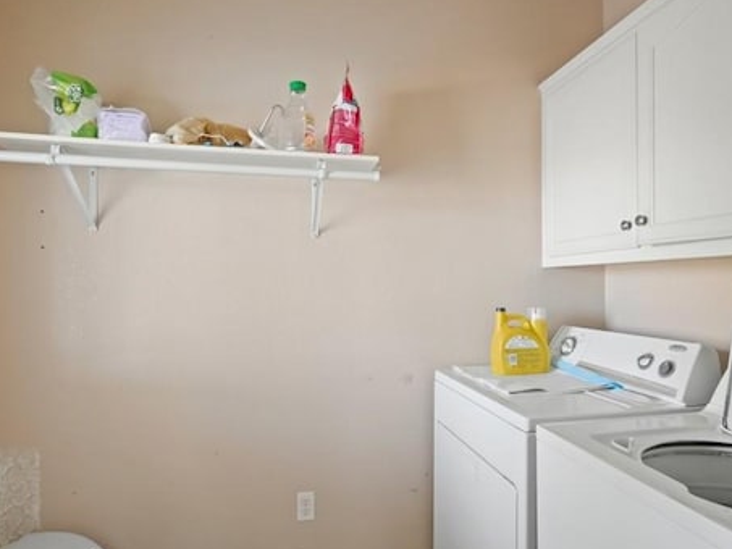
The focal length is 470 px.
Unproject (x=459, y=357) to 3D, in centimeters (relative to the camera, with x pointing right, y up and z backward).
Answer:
(42, -37, -204)

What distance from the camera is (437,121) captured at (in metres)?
2.04

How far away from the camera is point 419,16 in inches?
80.0

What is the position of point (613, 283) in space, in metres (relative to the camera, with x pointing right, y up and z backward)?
(1.13, -0.04, -2.11)

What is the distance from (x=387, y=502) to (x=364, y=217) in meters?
1.22

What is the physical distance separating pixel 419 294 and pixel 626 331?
2.99ft

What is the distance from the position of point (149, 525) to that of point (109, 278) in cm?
98

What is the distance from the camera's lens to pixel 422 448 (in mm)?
2014

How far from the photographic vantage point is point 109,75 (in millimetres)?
1861

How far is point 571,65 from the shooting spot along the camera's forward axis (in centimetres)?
181

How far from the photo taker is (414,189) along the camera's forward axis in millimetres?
2024

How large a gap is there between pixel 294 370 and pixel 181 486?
0.63 metres

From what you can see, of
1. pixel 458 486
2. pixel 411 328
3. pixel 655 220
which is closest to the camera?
pixel 655 220

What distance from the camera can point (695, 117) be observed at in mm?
1263

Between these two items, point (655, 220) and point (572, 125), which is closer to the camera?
point (655, 220)

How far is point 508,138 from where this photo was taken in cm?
208

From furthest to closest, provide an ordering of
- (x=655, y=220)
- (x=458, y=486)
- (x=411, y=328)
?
1. (x=411, y=328)
2. (x=458, y=486)
3. (x=655, y=220)

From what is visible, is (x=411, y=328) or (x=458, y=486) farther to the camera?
(x=411, y=328)

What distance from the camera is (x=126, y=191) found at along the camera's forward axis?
1.86 m

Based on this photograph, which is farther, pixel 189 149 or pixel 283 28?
pixel 283 28

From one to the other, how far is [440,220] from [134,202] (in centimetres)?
123

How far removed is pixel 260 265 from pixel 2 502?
1.31m

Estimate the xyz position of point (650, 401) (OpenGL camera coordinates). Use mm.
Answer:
(902, -402, -1447)
